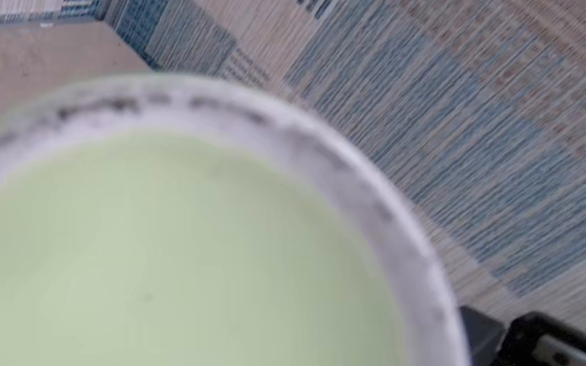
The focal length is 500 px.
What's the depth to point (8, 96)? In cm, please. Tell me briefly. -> Seen from the camera, point (8, 96) lies at a depth of 51.3 centimeters.
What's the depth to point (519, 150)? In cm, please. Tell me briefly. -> Seen from the camera, point (519, 150) lies at a depth of 69.9 centimeters.
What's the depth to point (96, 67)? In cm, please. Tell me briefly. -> Seen from the camera, point (96, 67) lies at a depth of 67.3 centimeters.
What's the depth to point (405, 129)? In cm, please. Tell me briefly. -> Seen from the camera, point (405, 129) lies at a depth of 73.2 centimeters.
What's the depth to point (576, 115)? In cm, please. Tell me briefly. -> Seen from the camera, point (576, 115) lies at a depth of 67.5 centimeters.
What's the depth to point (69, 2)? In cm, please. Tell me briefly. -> Seen from the camera, point (69, 2) lies at a depth of 73.5 centimeters.
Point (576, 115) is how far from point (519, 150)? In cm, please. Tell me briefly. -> distance from point (519, 150) to point (576, 115) is roughly 5.6 centimeters
